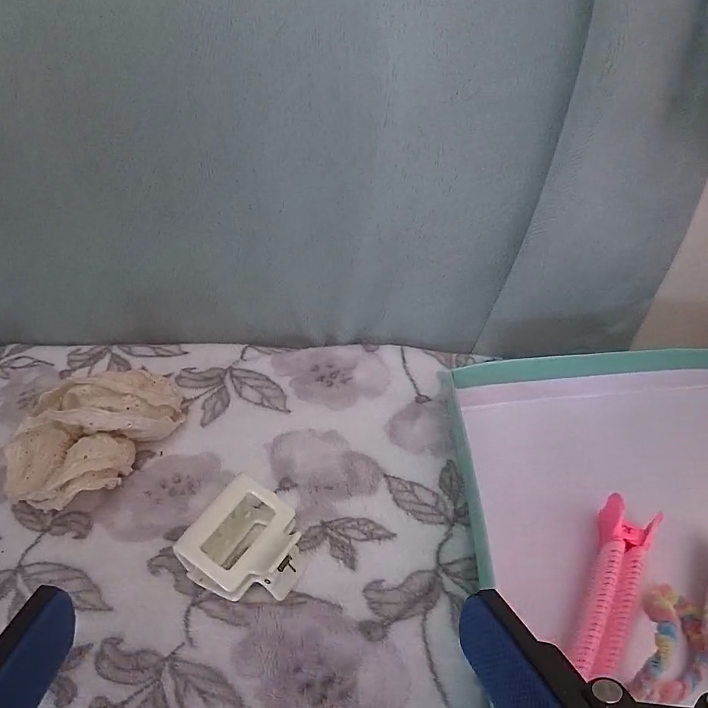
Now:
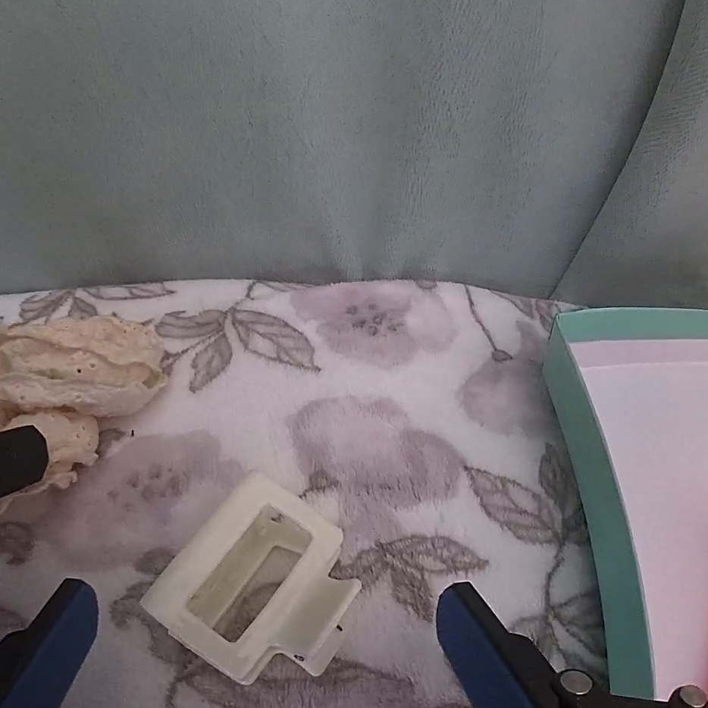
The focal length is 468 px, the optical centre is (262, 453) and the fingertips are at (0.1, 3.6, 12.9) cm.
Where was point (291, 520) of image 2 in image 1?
[264, 504]
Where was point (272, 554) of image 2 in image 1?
[253, 528]
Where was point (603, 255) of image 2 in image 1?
[509, 317]
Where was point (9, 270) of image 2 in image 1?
[56, 328]
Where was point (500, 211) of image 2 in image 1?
[424, 293]
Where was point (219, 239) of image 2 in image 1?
[220, 314]
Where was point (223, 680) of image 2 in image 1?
[221, 602]
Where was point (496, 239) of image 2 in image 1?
[424, 311]
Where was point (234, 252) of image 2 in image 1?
[231, 323]
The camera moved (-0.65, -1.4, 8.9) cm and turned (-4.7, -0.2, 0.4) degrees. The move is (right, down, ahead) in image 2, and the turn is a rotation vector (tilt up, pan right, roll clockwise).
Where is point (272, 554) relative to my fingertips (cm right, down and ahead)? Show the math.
In image 1: (253, 528)
Lens distortion: small
Corrected for the turn = (253, 528) rotated by (4.7, 0.2, -0.4) degrees = (255, 489)
Disparity in y = 489 − 554 = -65 px
Pixels from centre = 489 − 453 = 36 px
Depth = (focal length × move down − pixels from centre × move ahead) / disparity = (468 × (-1.4) − 36 × 8.9) / (-65) = (-655.2 − 320.4) / (-65) = -975.6 / (-65) = 15.0 cm
Right of the camera = (x − centre x) × depth / focal length = (272 − 262) × 15.0 / 468 = 0.3 cm
Down from the camera = (y − centre y) × depth / focal length = (554 − 453) × 15.0 / 468 = 3.2 cm
Offset = (right, down, depth) − fingertips = (0.3, 3.2, 15.0) − (0.1, 3.6, 12.9) = (0.2, -0.4, 2.1) cm
Would the fingertips close on that exact spot? no
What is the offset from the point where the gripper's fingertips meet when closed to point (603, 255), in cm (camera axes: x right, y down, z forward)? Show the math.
In image 1: (509, 317)
Lens distortion: too large to triangulate
Depth ≈ 16.9 cm
Right of the camera ≈ 16.7 cm
Down from the camera ≈ -9.8 cm
Offset = (right, down, depth) − fingertips = (16.7, -9.8, 16.9) − (0.1, 3.6, 12.9) = (16.6, -13.4, 4.0) cm
Would the fingertips close on that exact spot? no
